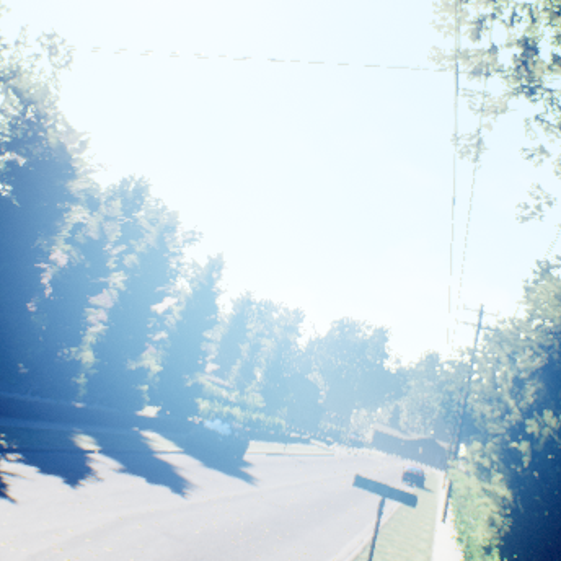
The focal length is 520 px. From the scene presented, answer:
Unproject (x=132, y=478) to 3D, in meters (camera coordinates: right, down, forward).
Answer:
(-4.31, 5.68, 16.08)

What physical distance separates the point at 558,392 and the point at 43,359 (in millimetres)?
20243

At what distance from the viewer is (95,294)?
2287 cm

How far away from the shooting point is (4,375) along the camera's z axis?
18575 millimetres

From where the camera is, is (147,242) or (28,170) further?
(147,242)

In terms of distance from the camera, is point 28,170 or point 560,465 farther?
point 28,170

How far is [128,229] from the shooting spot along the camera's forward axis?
79.3 metres

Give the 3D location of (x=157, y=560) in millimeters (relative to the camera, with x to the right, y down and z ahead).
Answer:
(-2237, 5011, 10167)

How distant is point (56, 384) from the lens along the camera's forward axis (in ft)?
71.9

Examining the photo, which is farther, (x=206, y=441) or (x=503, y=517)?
(x=206, y=441)

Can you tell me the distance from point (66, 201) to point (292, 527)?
45.3 feet

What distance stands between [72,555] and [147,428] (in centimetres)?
1914

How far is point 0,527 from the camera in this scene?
9.26 metres

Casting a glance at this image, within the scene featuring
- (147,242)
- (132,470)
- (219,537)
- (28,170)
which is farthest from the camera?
(147,242)

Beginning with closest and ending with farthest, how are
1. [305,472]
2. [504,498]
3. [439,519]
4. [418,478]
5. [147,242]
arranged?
1. [504,498]
2. [147,242]
3. [439,519]
4. [305,472]
5. [418,478]

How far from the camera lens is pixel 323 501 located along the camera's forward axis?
76.8ft

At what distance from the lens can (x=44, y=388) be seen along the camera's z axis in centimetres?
2168

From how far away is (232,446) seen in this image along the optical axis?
2669 centimetres

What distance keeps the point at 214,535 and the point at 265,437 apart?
3368 centimetres

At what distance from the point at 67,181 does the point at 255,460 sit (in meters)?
18.3

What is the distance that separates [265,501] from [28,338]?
10.2 meters

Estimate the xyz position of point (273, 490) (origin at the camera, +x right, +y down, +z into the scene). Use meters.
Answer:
(-0.28, 8.27, 22.11)

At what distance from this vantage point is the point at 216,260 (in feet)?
111
